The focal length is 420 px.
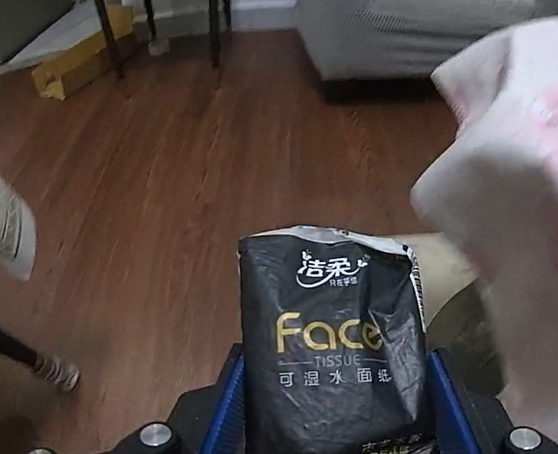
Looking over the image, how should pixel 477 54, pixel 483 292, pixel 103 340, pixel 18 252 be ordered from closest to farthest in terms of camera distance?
pixel 483 292 < pixel 477 54 < pixel 18 252 < pixel 103 340

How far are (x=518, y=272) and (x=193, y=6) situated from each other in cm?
163.0

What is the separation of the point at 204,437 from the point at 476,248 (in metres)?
0.175

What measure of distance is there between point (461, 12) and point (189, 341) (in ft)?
3.070

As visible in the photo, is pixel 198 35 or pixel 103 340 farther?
pixel 198 35

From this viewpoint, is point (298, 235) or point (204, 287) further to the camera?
point (204, 287)

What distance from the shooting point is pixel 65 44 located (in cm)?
169.2

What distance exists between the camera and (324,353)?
105 millimetres

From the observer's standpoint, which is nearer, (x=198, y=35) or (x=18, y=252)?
(x=18, y=252)

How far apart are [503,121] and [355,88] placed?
106.9 cm

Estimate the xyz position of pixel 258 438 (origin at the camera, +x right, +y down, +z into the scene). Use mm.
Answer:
(-7, 54, 99)

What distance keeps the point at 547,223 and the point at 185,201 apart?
811 millimetres

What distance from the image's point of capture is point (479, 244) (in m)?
0.198

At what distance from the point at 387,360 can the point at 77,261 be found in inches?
32.62

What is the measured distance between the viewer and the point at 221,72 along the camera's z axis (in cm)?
128.2

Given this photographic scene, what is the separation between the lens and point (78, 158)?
104.0cm

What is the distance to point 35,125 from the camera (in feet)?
3.945

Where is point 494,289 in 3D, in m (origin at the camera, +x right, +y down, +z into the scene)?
(0.114, 0.033, 0.199)

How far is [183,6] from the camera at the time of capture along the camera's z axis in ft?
4.791

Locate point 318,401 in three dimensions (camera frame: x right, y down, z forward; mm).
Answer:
(9, 44, 99)

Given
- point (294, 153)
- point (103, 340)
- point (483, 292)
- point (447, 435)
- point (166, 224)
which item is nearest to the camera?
point (447, 435)

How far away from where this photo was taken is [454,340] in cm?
49.1

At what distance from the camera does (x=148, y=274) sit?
76.6 cm
